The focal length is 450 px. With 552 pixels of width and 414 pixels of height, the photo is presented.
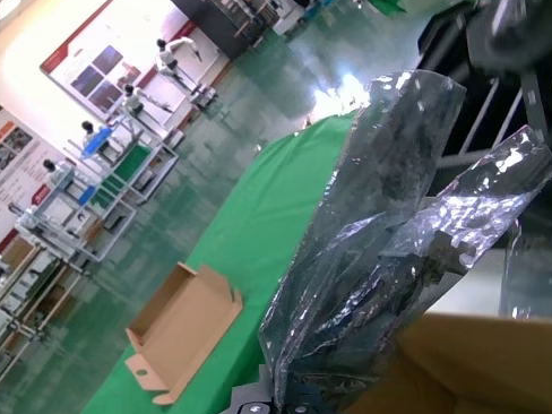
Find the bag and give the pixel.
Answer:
(395,253)

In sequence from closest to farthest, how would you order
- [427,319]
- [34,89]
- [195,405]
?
[427,319] < [195,405] < [34,89]

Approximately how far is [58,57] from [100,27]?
0.881m

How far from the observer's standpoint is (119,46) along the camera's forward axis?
24.846 ft

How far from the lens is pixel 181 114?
7615 millimetres

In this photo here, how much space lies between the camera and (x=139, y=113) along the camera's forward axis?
7.252 metres

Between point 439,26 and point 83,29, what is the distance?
8006 millimetres

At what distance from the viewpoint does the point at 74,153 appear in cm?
717.1

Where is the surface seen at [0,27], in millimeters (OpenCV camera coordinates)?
(-4315, -2810, 6760)

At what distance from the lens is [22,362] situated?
5802mm

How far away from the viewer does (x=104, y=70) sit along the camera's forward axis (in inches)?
293.28

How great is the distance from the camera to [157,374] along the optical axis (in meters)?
0.966

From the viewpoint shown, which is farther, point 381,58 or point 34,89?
point 34,89

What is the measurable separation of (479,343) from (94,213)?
6.750 m

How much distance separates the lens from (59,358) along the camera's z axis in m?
4.838

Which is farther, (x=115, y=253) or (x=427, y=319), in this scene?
(x=115, y=253)

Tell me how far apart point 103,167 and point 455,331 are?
696.7cm

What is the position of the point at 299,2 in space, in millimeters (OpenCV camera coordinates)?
(330, -2942, 6464)
